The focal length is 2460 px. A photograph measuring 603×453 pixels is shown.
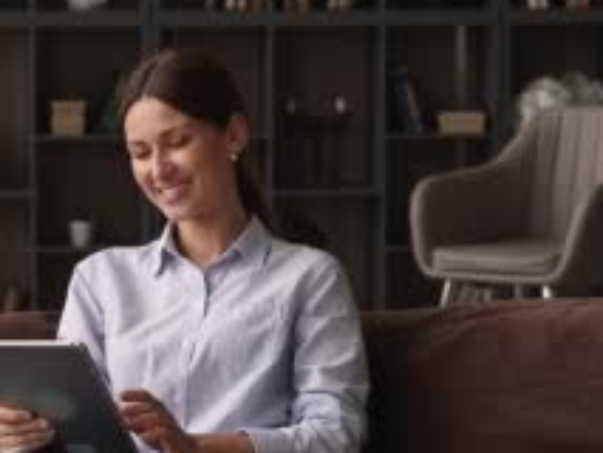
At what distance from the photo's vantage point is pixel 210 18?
8246 mm

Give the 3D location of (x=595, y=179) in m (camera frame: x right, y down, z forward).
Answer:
(0.92, -0.15, 7.84)

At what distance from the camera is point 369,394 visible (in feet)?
10.9

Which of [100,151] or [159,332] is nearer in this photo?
[159,332]

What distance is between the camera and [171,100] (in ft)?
10.6

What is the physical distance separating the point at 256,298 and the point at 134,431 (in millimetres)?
367

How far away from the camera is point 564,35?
8.70m

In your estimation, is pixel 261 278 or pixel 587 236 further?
pixel 587 236

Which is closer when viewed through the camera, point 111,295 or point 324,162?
point 111,295

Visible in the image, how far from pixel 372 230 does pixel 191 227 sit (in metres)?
5.35

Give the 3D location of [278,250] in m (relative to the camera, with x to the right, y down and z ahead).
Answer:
(-0.03, 0.03, 3.30)

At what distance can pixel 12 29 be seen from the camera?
8.50 meters

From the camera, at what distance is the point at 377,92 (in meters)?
8.43

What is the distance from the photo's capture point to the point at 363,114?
873 centimetres

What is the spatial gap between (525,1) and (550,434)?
17.4 ft

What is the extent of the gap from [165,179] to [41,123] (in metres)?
5.20

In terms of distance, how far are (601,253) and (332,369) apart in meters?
4.41

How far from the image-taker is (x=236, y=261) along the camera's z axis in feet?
10.8

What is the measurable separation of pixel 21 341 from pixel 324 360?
0.39 meters

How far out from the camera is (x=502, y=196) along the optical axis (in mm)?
7964

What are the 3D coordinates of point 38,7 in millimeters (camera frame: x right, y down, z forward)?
(-899, -751, 8392)
